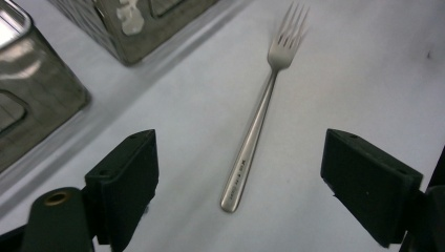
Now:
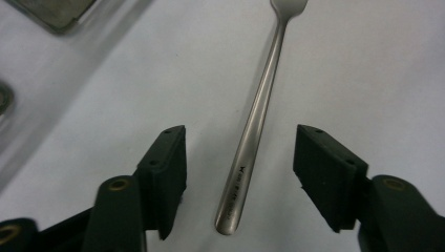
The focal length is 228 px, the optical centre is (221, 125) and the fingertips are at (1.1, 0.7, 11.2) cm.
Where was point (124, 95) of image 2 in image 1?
[164, 106]
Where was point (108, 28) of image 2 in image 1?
[160, 65]
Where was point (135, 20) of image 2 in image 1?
[179, 62]
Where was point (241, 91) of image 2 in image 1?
[245, 111]
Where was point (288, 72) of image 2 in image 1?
[278, 103]
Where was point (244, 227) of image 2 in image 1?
[242, 209]
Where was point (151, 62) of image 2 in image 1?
[185, 88]
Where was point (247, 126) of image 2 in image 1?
[248, 133]
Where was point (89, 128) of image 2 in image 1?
[137, 125]
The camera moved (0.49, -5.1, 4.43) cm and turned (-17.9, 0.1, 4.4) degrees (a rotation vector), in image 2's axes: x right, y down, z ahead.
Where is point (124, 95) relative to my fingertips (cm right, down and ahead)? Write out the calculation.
Match in image 1: (164, 106)
Lens distortion: small
Without the rotation = (164, 106) rotated by (17.9, -0.1, -4.4) degrees = (155, 35)
Shift in y = 35 - 95 = -60 px
Pixels from centre = 35 - 125 = -90 px
Depth = (focal length * move down - pixels from centre * move ahead) / shift = (228 * (-5.1) - (-90) * 4.43) / (-60) = (-1162.8 - (-398.7)) / (-60) = -764.1 / (-60) = 12.7 cm
Right of the camera = (x - centre x) * depth / focal length = (124 - 221) * 12.7 / 228 = -5.4 cm
Down from the camera = (y - centre y) * depth / focal length = (95 - 125) * 12.7 / 228 = -1.7 cm
Offset = (right, down, depth) - fingertips = (-5.4, -1.7, 12.7) - (1.1, 0.7, 11.2) = (-6.5, -2.4, 1.5) cm
Between the fingers? no
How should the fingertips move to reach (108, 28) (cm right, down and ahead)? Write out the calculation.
Match in image 1: (160, 65)
Lens distortion: small
Without the rotation = (160, 65) rotated by (17.9, -0.1, -4.4) degrees = (143, -15)
Shift in y = -15 - 28 = -43 px
Pixels from centre = -15 - 125 = -140 px
Depth = (focal length * move down - pixels from centre * move ahead) / shift = (228 * (-5.1) - (-140) * 4.43) / (-43) = (-1162.8 - (-620.2)) / (-43) = -542.6 / (-43) = 12.6 cm
Right of the camera = (x - centre x) * depth / focal length = (108 - 221) * 12.6 / 228 = -6.2 cm
Down from the camera = (y - centre y) * depth / focal length = (28 - 125) * 12.6 / 228 = -5.4 cm
Offset = (right, down, depth) - fingertips = (-6.2, -5.4, 12.6) - (1.1, 0.7, 11.2) = (-7.3, -6.1, 1.4) cm
Between the fingers? no
